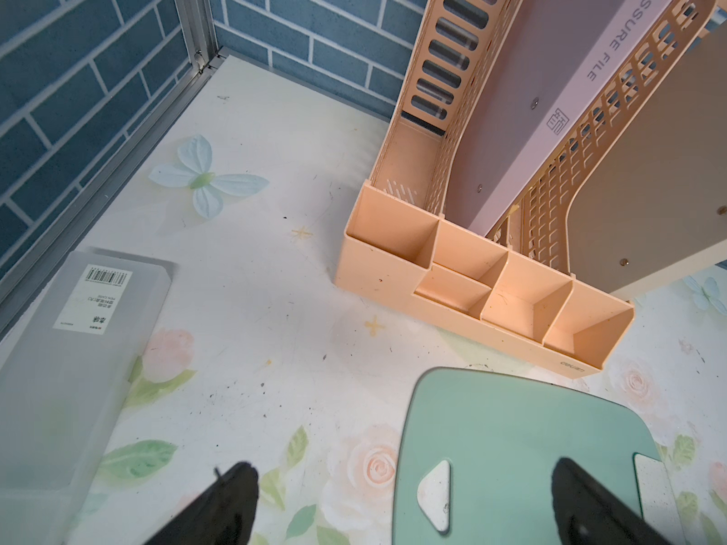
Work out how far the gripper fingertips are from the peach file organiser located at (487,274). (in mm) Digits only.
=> 272
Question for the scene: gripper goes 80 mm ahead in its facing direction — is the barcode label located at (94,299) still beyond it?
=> Yes.
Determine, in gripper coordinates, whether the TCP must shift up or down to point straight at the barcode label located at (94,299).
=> down
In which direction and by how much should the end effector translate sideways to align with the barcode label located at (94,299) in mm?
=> left: 256
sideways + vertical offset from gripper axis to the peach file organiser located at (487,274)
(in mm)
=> right: 94; down: 51
